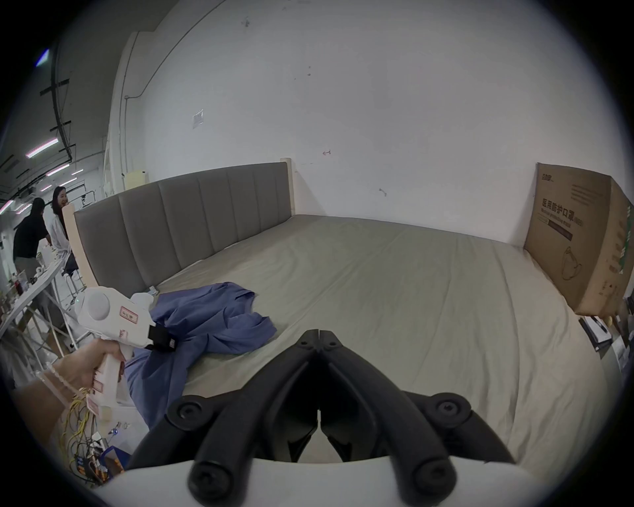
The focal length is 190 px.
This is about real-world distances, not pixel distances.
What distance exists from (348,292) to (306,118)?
107.3 centimetres

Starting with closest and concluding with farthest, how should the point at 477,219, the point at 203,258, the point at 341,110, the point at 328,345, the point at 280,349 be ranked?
1. the point at 328,345
2. the point at 280,349
3. the point at 203,258
4. the point at 477,219
5. the point at 341,110

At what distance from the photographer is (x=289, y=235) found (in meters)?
0.876

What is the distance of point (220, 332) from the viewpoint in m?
0.341

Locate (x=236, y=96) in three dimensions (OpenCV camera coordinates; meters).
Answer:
(-0.654, -1.281, 1.079)

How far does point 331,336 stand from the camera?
3.81 inches

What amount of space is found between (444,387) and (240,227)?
0.939 m

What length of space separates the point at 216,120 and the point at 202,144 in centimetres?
32.8

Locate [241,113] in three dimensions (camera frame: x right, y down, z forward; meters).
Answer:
(-0.596, -1.105, 1.136)

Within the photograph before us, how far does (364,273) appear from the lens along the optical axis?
0.541 metres

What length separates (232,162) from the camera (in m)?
1.371

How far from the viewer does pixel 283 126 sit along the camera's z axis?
3.460 feet

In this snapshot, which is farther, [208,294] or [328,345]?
[208,294]

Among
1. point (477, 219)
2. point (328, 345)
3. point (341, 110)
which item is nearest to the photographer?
point (328, 345)

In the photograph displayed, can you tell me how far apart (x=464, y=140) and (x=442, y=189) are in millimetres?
304

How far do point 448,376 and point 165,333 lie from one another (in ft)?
1.738

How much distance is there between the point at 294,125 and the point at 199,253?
37.67 inches

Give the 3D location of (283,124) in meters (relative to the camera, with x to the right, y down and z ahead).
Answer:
(-0.219, -0.858, 1.051)

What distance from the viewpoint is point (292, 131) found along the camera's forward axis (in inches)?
41.20

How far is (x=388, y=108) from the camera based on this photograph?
752 mm

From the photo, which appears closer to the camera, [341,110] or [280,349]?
[280,349]

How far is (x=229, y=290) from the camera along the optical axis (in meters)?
0.485

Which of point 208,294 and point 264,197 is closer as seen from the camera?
point 208,294
